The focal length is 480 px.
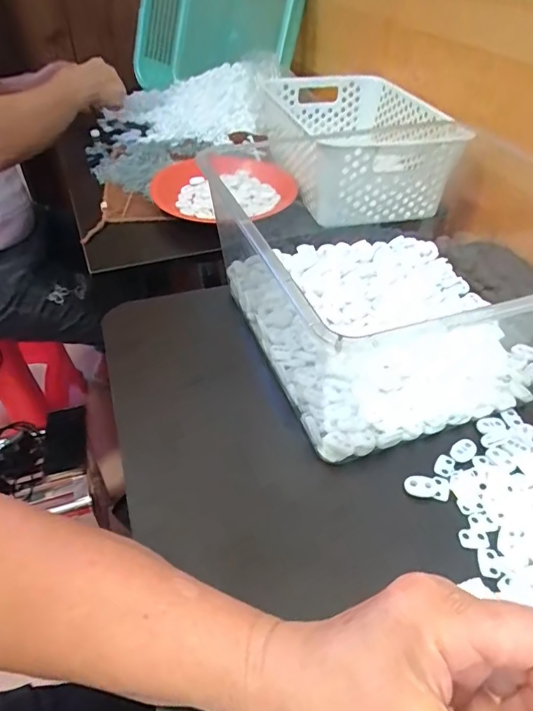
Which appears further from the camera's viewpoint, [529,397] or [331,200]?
[331,200]

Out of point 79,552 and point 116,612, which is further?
point 79,552

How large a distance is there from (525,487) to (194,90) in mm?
1045

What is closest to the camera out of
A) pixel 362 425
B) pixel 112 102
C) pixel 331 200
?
pixel 362 425

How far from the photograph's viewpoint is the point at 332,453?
0.364 metres

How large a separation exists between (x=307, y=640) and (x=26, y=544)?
0.518 feet

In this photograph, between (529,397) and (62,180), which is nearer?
(529,397)

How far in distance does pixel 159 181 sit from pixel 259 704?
0.651 metres

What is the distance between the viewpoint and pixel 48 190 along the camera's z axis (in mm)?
873

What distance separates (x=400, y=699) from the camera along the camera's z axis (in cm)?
17.6

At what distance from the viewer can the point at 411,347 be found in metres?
0.418

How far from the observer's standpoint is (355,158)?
566mm

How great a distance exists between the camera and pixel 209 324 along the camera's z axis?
479 millimetres

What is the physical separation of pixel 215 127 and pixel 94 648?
87.0 cm

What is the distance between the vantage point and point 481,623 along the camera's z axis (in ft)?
0.605

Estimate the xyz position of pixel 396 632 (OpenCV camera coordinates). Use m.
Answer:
(0.050, 0.107, 0.186)

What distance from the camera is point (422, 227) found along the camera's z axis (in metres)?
0.591

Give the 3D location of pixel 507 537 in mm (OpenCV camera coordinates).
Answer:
(160, 121, 320)

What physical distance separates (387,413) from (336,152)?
1.106ft

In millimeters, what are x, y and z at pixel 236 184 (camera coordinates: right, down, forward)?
(-43, -252, 707)

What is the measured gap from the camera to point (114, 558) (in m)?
0.256

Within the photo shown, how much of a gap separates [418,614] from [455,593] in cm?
1.9

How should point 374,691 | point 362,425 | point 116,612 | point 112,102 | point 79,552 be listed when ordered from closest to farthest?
1. point 374,691
2. point 116,612
3. point 79,552
4. point 362,425
5. point 112,102
